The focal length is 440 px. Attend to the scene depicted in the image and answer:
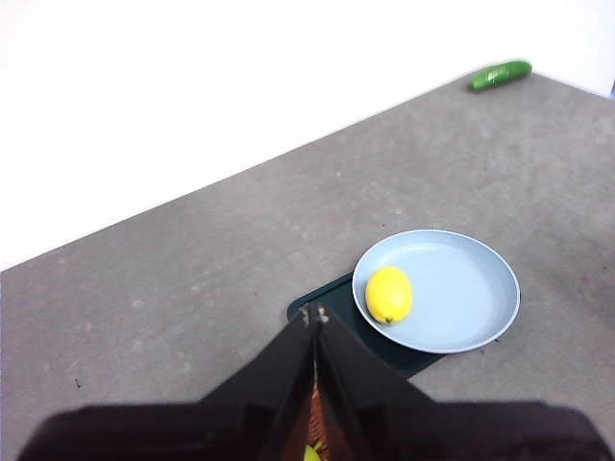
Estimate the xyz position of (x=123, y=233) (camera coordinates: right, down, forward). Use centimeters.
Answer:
(-31.8, 0.4, 72.9)

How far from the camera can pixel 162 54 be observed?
0.65 metres

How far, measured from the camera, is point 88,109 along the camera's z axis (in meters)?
0.64

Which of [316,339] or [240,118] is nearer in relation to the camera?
[316,339]

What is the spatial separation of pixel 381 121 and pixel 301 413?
2.896ft

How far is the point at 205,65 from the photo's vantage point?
27.22 inches

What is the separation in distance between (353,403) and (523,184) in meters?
0.75

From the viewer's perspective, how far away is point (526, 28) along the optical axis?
103.8 cm

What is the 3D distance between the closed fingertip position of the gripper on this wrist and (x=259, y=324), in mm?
453

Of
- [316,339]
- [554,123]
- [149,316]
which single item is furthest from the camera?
[554,123]

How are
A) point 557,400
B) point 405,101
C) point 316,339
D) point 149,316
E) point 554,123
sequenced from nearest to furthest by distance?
point 316,339, point 557,400, point 149,316, point 554,123, point 405,101

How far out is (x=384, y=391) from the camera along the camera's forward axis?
81 millimetres

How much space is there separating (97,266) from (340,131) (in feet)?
1.73

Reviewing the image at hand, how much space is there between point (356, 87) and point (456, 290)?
485 millimetres

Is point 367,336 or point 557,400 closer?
point 557,400

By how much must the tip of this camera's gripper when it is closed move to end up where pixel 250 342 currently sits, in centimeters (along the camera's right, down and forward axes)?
(-8.1, 11.4, 41.8)

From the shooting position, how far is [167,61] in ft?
2.16

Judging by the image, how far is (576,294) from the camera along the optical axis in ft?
1.83

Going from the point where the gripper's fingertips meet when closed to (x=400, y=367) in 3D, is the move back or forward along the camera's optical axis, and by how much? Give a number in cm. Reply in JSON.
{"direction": "forward", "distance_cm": 36.9}

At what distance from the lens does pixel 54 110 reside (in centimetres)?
61.4

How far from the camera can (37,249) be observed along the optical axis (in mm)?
702

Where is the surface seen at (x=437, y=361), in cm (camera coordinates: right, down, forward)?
(14.2, 15.1, 50.6)

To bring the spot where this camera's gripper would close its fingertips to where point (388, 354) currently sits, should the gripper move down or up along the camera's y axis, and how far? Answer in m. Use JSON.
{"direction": "down", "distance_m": 0.119}

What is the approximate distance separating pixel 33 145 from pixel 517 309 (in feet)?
2.23

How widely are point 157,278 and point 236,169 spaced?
0.27 meters

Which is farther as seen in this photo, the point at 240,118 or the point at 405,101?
the point at 405,101

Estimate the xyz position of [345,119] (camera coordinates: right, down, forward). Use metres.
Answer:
(0.064, -0.233, 0.907)
